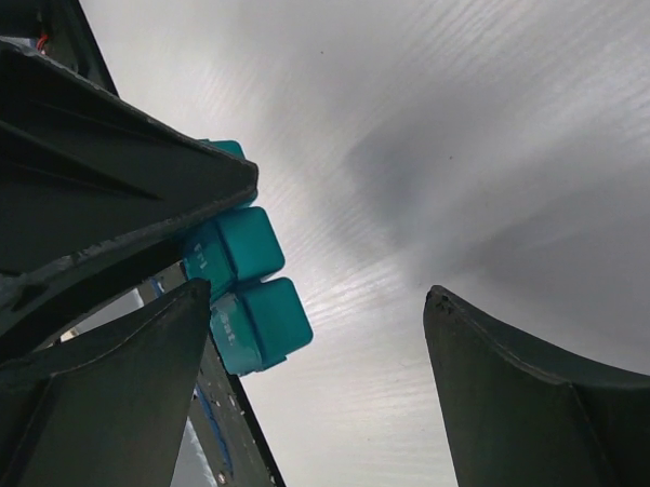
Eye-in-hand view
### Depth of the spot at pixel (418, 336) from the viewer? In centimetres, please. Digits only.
17.9

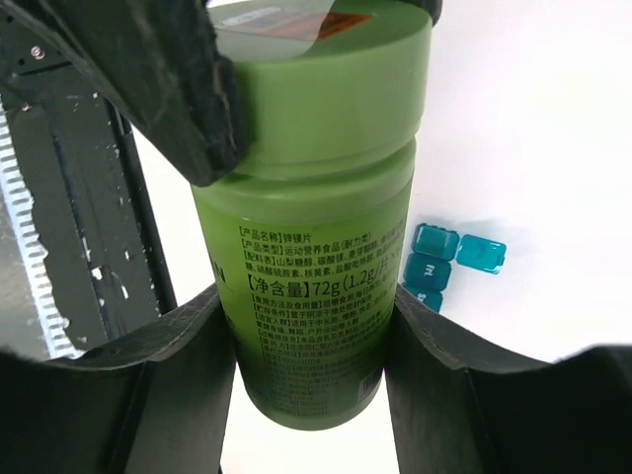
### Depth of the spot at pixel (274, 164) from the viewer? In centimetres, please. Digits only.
6.3

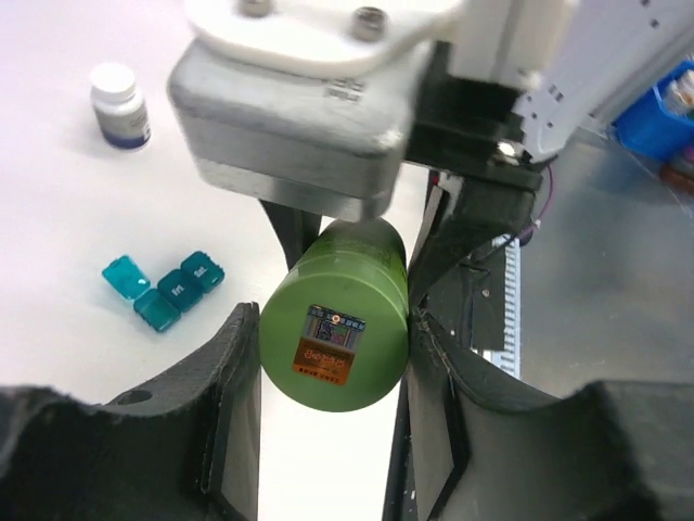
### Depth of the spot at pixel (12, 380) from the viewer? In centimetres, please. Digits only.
36.4

